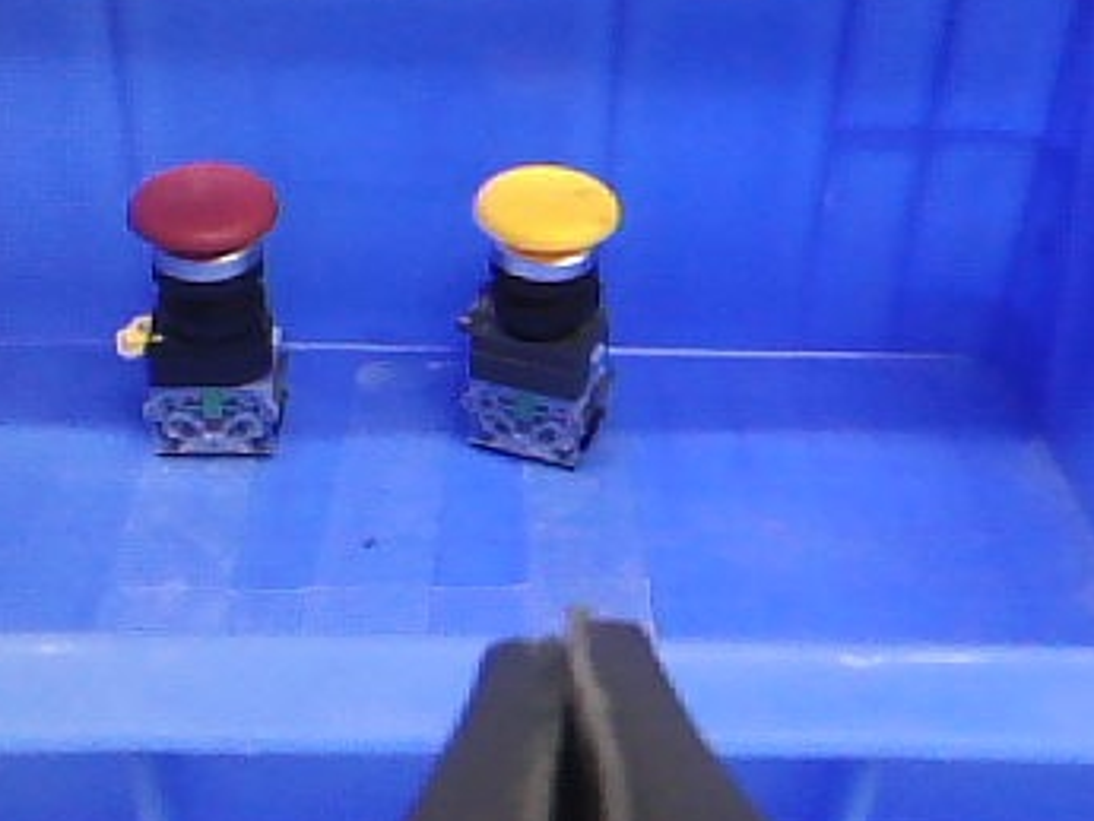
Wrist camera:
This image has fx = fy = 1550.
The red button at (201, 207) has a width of 3.6 centimeters.
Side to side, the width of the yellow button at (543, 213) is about 3.6 centimeters.
